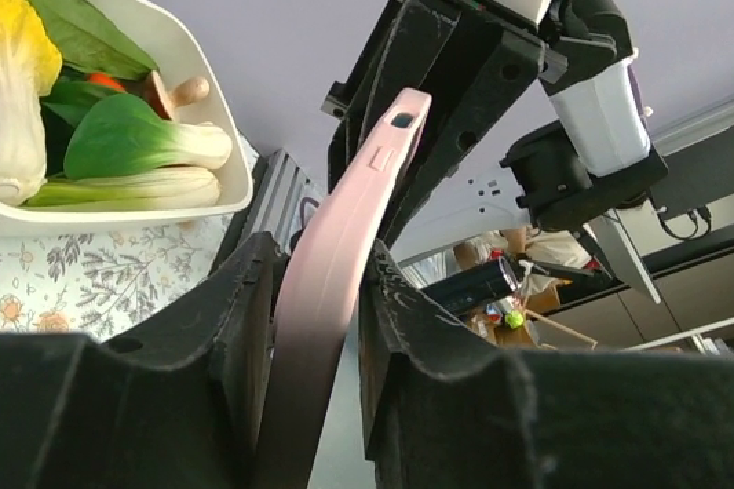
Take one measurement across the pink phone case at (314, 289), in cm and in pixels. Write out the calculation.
True span ≈ 1.3 cm
Endpoints: (283, 279), (355, 303)
Apparent span = √((355 − 283)² + (303 − 279)²) = 76 px
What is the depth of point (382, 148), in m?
0.132
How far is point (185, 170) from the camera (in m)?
0.596
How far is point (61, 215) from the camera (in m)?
0.396
